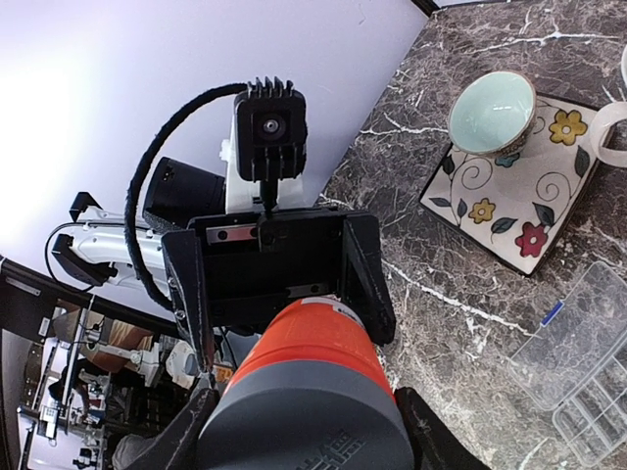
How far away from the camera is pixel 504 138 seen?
339mm

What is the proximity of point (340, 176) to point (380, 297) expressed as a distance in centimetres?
55.3

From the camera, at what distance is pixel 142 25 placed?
1.661 feet

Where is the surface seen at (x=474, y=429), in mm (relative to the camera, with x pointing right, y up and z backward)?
(174, -198, -273)

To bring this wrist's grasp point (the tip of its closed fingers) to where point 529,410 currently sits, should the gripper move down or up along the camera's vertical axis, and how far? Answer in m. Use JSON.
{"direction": "down", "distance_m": 0.112}

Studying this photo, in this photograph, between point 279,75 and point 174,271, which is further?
point 279,75

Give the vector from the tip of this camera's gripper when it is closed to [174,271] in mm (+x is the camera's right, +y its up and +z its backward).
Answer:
(-63, 34, -61)

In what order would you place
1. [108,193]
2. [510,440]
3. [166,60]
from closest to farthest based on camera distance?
[510,440]
[166,60]
[108,193]

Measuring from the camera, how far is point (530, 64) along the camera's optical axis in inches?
14.18

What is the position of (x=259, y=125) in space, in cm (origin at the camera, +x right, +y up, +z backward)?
(-2.3, 5.5, -16.3)

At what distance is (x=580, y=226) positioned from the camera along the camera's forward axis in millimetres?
258

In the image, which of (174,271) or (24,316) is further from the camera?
(24,316)

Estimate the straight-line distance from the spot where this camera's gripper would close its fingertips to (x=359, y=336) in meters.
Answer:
0.03

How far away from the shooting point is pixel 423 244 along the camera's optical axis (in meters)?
0.43

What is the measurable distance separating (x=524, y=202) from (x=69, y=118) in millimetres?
768

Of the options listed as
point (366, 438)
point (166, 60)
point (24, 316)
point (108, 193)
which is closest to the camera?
point (366, 438)

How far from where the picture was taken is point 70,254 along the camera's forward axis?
35.0 cm

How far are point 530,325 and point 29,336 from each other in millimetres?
1069

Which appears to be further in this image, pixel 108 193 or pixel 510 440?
pixel 108 193

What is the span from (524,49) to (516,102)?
155 millimetres

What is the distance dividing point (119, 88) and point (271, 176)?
561 millimetres

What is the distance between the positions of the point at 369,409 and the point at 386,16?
2.646ft

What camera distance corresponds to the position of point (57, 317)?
772mm

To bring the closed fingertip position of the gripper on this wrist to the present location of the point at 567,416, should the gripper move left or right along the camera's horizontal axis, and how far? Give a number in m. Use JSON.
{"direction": "right", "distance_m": 0.233}

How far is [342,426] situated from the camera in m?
0.06

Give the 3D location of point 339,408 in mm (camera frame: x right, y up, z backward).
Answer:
(7, -35, -61)

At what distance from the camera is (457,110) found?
1.214 ft
